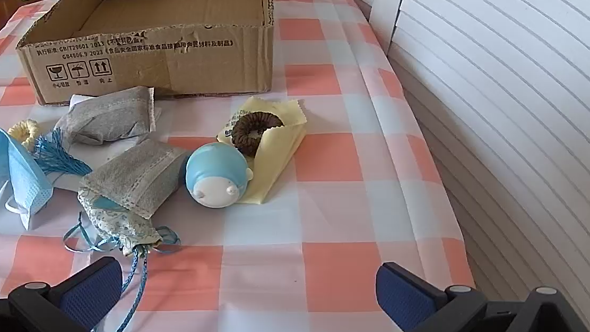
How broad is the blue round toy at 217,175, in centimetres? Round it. I'd put it at 5 cm.
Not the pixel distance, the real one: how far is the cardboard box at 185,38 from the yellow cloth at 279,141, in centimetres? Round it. It comes to 13 cm.
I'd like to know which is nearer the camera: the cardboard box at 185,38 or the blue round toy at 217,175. That would be the blue round toy.
